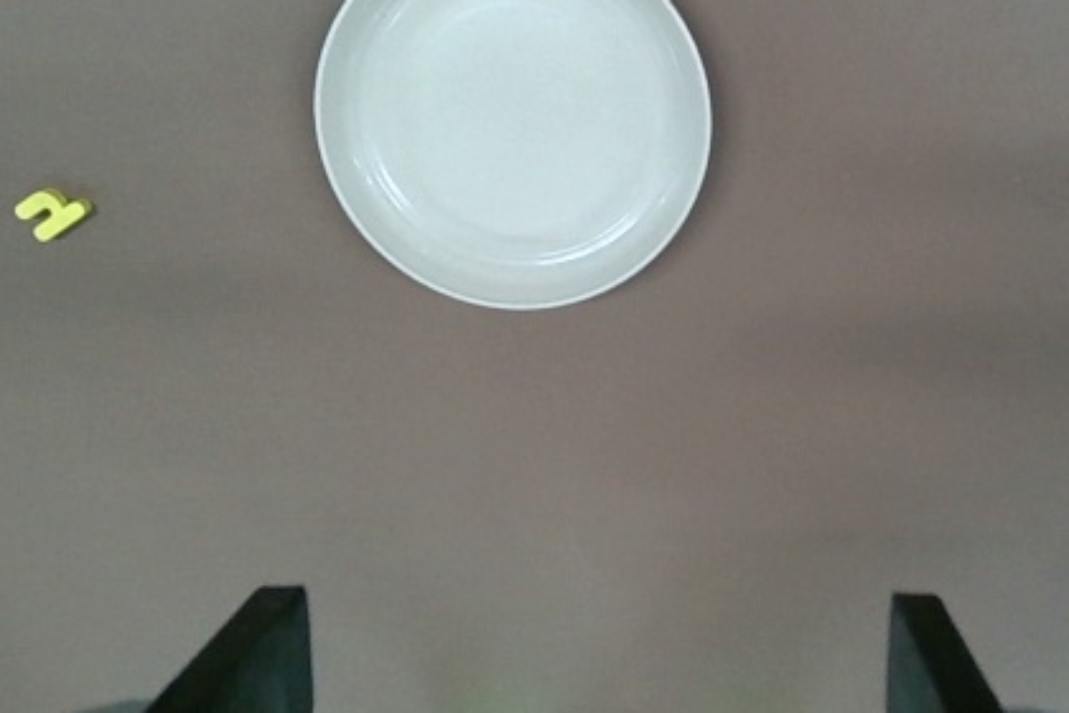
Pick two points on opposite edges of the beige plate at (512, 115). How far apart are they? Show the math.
Real span ≈ 19.9 cm
Edge pixels: (314, 115), (711, 115)
Span in the image = 711 - 314 = 397 px
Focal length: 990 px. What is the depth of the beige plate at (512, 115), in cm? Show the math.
Depth = focal length · real span / span in the image = 990 · 19.9 / 397 = 49.6 cm
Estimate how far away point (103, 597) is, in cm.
62.2
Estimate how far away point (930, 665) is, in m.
0.124
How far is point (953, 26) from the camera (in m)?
0.501
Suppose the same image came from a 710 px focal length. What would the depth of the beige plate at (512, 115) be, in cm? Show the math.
Depth = focal length · real span / span in the image = 710 · 19.9 / 397 = 35.6 cm
